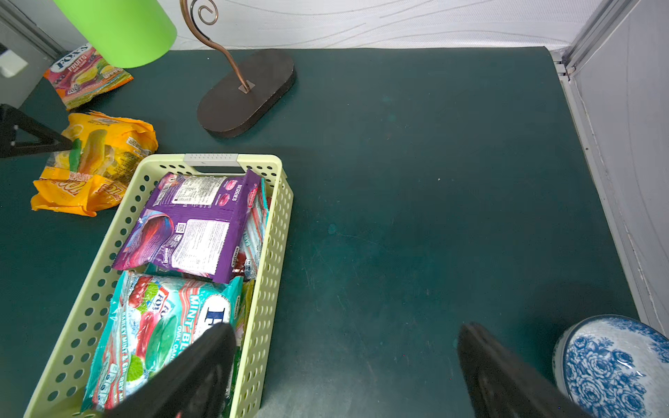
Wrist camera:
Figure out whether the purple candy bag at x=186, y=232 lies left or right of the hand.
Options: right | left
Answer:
left
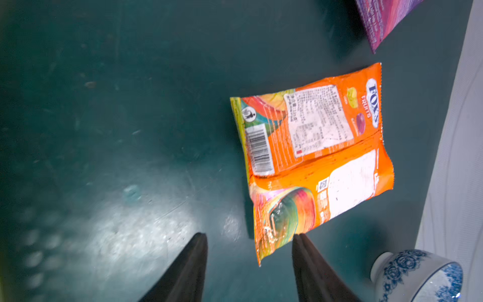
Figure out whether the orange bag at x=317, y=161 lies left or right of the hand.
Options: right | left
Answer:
right
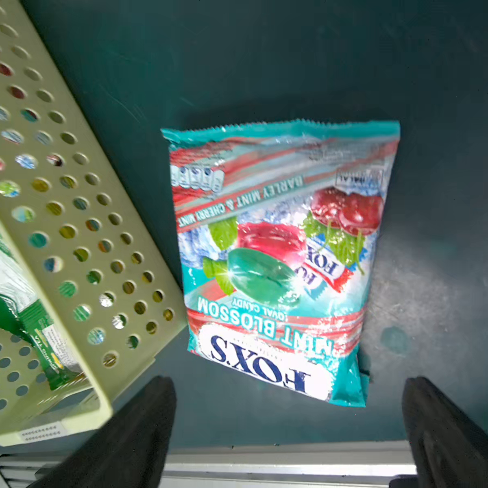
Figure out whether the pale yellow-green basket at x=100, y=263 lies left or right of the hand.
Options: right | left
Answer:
left
